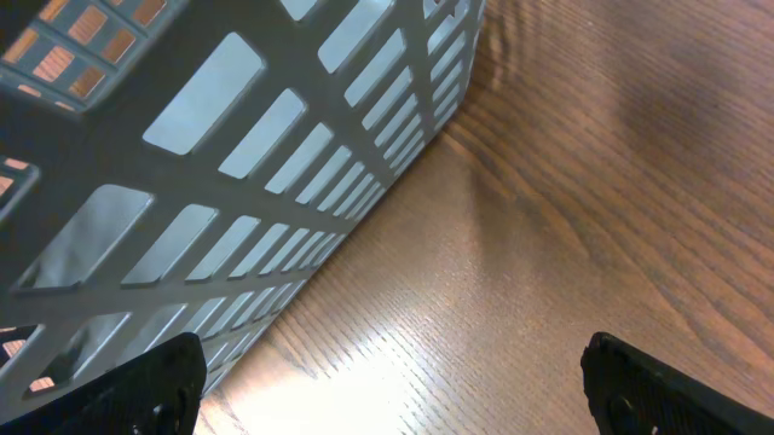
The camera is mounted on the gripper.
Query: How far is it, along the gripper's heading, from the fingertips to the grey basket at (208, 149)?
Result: 0.010 meters
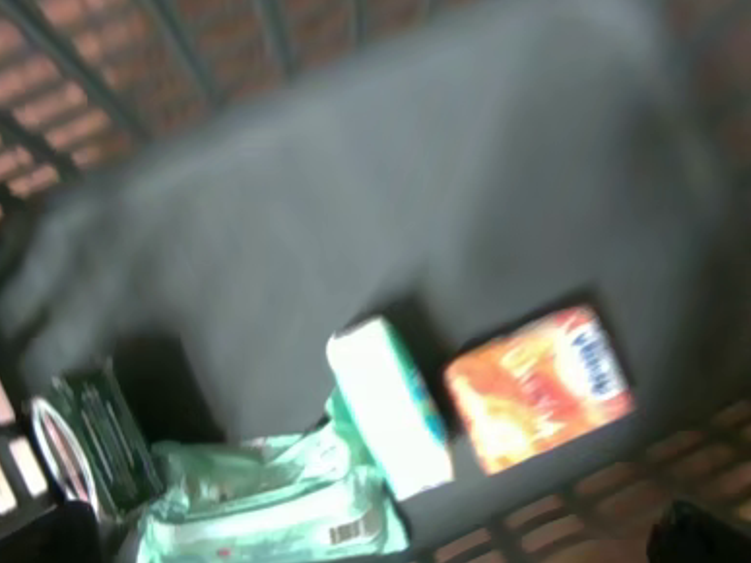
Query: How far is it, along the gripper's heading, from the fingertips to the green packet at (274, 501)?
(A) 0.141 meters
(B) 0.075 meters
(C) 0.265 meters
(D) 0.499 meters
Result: (A)
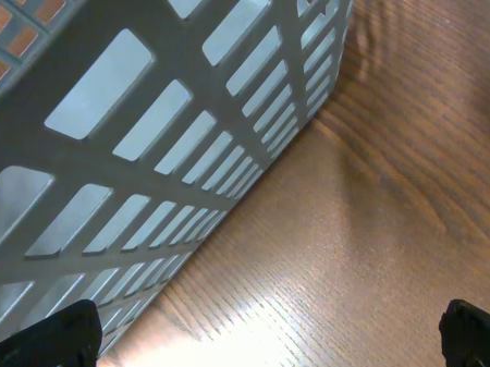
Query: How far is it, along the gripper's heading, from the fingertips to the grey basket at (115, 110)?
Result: 0.012 meters
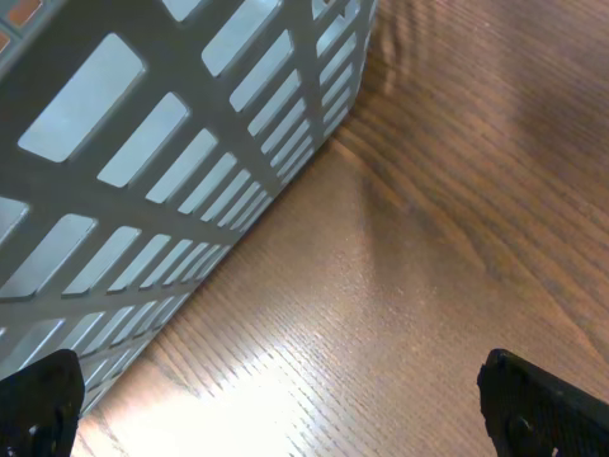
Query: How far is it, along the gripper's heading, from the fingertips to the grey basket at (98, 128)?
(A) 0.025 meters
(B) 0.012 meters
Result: (B)
